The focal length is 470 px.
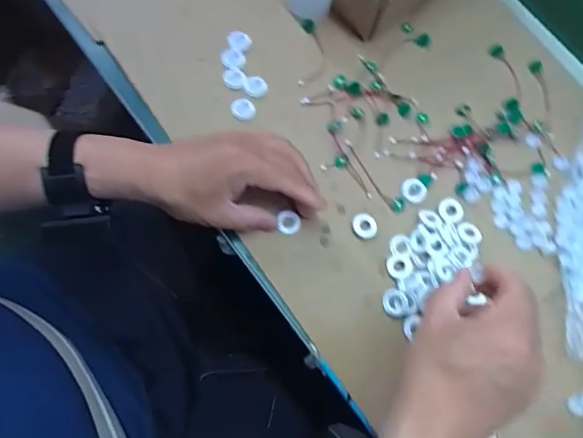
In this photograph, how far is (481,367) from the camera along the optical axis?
0.974 feet

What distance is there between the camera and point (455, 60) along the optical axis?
53.1 cm

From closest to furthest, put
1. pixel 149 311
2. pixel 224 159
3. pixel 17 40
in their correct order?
pixel 224 159 → pixel 149 311 → pixel 17 40

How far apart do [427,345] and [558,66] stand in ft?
1.250

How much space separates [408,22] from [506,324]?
0.361 m

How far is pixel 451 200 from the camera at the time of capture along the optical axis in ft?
1.548

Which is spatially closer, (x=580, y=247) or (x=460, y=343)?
(x=460, y=343)

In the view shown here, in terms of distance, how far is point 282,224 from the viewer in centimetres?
46.1

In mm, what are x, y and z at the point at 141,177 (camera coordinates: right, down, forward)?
(-129, -35, 403)

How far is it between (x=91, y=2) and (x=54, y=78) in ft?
2.228

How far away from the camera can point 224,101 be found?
834 millimetres

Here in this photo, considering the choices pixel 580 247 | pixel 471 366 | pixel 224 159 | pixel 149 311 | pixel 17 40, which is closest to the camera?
pixel 471 366

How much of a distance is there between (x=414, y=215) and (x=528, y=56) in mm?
233

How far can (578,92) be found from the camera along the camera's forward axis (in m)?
0.524

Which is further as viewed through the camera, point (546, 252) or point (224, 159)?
point (546, 252)

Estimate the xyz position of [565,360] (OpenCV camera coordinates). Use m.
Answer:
(0.244, 0.126, 0.419)

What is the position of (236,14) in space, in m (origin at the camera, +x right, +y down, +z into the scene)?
(-0.075, -0.280, 0.647)

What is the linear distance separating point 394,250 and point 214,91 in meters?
0.496

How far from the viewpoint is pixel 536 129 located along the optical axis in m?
0.511

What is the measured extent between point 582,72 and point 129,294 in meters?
0.562

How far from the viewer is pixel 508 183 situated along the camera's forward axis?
482 mm

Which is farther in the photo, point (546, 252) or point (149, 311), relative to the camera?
point (149, 311)

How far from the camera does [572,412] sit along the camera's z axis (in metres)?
0.419
